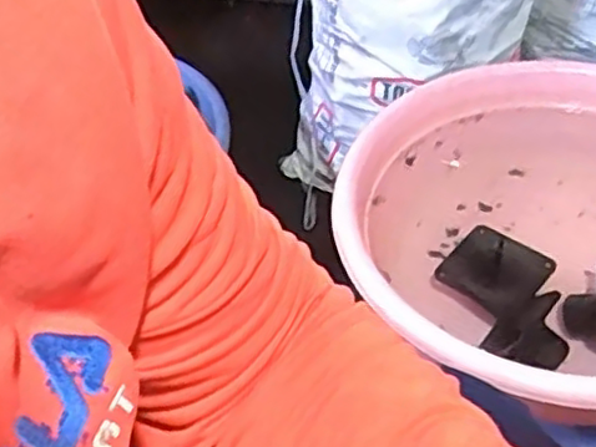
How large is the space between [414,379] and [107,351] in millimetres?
128

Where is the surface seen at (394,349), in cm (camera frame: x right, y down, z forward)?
(4.0, 5.3, 32.4)

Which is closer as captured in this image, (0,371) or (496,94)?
(0,371)

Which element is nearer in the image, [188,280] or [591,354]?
[188,280]

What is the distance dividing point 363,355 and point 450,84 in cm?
63.2

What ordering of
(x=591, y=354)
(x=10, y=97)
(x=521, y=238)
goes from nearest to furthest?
(x=10, y=97), (x=591, y=354), (x=521, y=238)

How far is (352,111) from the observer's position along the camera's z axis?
1.398 metres

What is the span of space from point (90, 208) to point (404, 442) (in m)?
0.149

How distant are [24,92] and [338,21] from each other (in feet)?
3.859

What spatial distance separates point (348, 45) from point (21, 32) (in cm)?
119.1

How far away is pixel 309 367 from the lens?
322 millimetres

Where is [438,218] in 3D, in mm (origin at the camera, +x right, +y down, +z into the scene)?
(154, -5, 848)

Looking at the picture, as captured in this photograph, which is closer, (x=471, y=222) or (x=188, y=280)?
(x=188, y=280)

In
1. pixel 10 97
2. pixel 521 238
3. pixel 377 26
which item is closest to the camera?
pixel 10 97

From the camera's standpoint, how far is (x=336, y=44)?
1365 mm

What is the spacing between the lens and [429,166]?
88.4cm

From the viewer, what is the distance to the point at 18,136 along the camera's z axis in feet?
0.637

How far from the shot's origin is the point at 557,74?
0.879m

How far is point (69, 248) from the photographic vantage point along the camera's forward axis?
0.215 m

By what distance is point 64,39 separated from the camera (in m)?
0.202

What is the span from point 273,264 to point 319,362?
0.045m

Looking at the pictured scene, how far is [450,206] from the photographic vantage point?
0.859m

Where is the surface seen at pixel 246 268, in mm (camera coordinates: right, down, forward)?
(-20, 17, 300)
